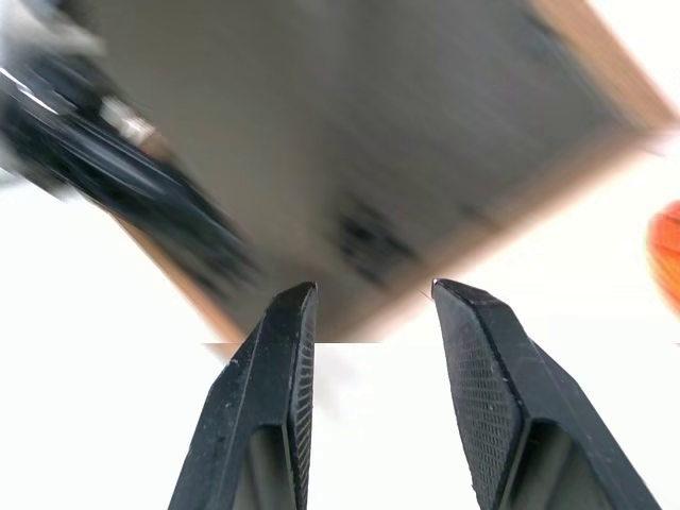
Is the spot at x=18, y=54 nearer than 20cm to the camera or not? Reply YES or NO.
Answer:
YES
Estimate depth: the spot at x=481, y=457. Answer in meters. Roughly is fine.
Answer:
About 0.07m
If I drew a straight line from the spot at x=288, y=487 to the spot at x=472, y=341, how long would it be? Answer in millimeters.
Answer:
About 39mm
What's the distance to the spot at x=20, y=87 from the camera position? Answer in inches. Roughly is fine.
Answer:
About 5in
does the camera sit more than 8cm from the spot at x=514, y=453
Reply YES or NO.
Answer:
NO
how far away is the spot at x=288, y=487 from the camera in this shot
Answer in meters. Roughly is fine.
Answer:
About 0.06m
